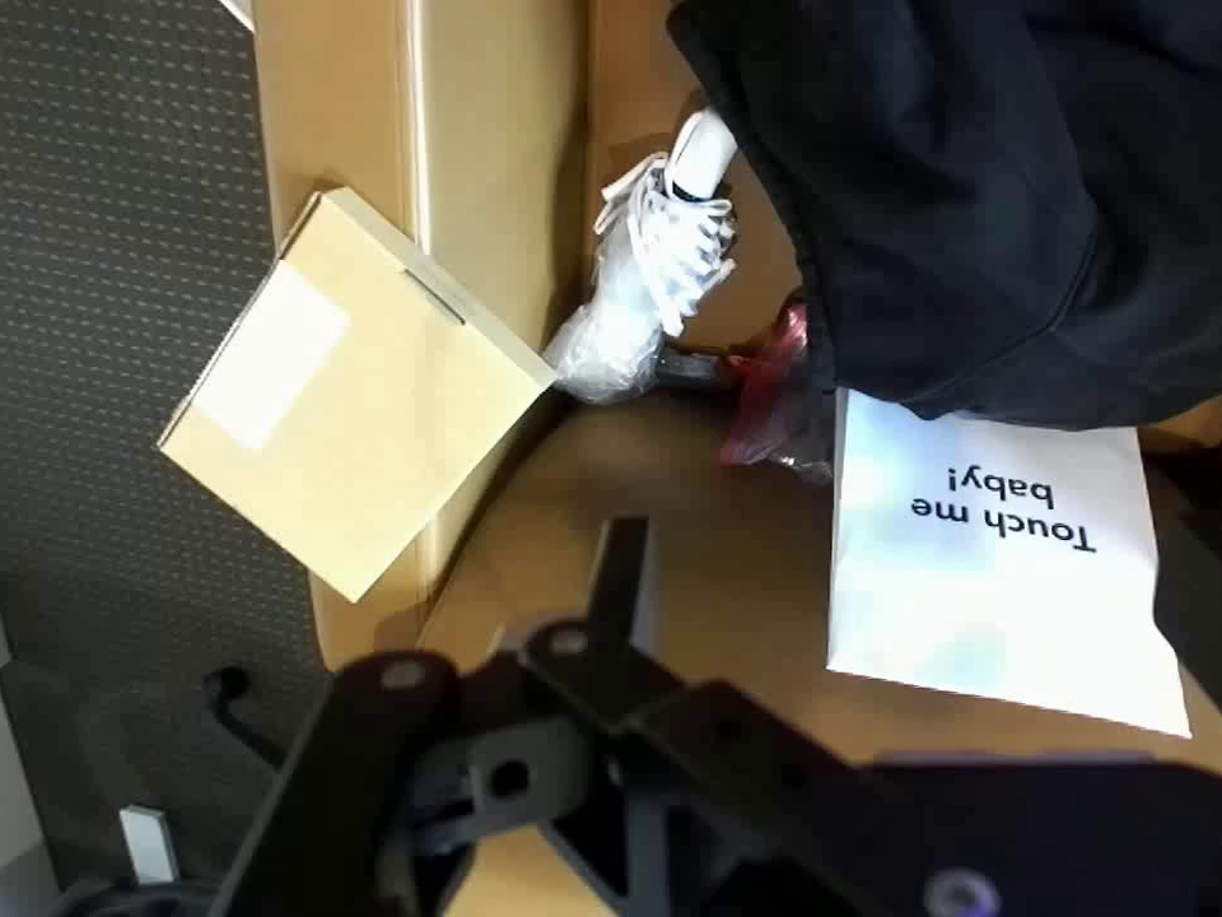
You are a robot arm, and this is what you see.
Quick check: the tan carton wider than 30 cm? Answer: No
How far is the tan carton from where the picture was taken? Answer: 56.3 cm
